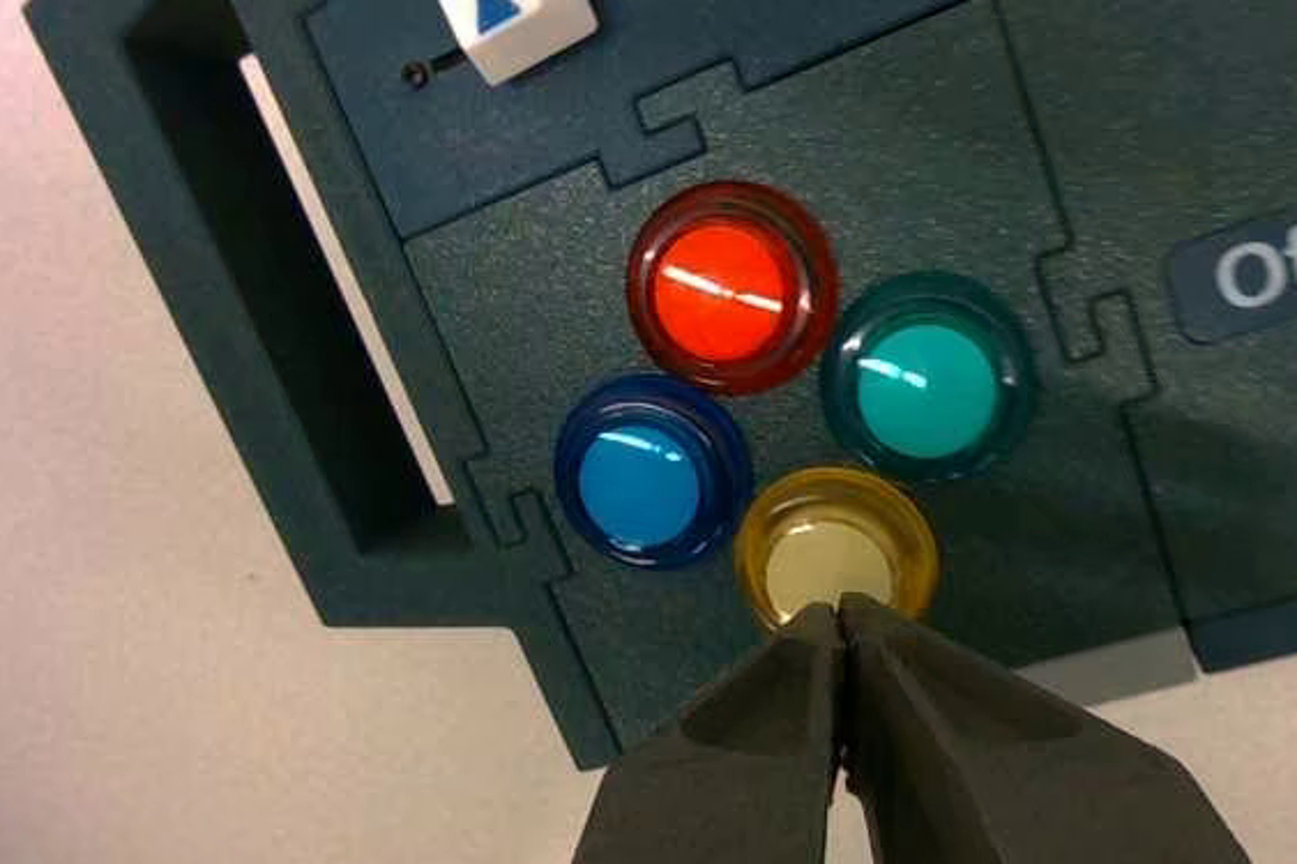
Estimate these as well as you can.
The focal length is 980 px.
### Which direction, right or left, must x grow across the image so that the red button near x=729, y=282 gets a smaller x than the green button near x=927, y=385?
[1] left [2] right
2

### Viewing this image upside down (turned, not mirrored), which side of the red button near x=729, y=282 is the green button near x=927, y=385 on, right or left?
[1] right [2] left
2

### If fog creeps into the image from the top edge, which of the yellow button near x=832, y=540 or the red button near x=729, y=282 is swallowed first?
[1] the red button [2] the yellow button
1

